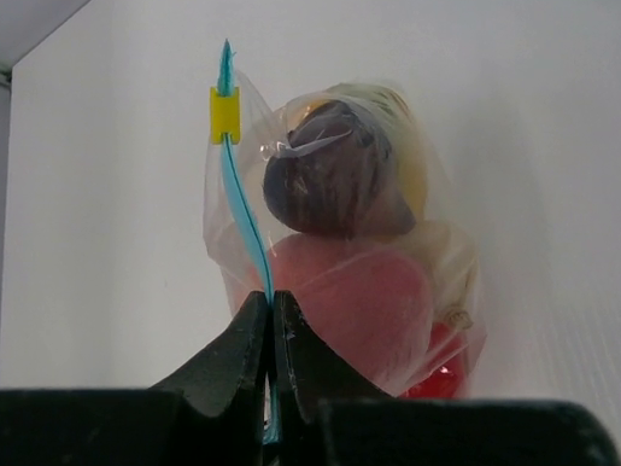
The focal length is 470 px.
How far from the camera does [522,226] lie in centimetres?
29.8

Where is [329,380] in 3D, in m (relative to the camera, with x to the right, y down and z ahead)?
(0.003, 0.025, 0.081)

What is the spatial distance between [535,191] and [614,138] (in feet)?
0.162

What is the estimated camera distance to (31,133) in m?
0.675

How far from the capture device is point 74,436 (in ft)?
0.101

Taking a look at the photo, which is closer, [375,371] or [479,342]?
[375,371]

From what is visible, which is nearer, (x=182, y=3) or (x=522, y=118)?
(x=522, y=118)

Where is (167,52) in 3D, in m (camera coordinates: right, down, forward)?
(-0.163, -0.204, 0.526)

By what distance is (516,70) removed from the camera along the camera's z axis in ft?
1.034

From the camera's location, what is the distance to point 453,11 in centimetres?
34.6

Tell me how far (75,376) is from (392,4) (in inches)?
19.68

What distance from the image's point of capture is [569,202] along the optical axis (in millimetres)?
286

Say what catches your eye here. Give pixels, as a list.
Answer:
- clear crinkly zip-top bag (380, 307)

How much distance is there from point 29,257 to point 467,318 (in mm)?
582

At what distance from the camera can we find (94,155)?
573mm

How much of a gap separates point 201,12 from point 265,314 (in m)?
0.476

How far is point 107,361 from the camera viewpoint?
19.41 inches

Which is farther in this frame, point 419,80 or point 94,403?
point 419,80
